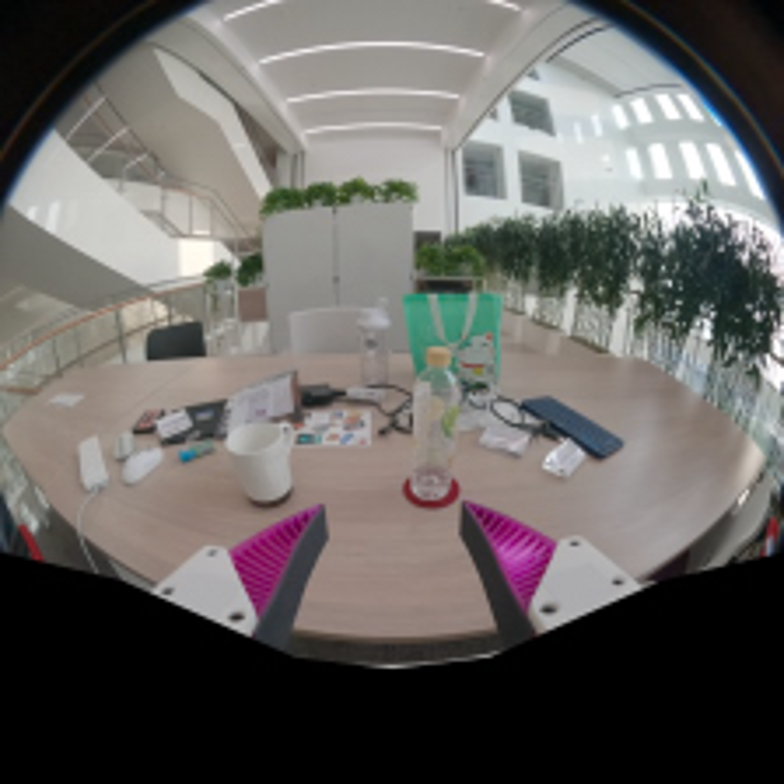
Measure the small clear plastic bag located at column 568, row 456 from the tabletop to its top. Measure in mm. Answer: 25 mm.
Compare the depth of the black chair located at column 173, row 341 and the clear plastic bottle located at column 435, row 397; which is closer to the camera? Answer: The clear plastic bottle.
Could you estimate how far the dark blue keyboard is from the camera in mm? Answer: 622 mm.
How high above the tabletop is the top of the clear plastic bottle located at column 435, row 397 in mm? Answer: 214 mm.
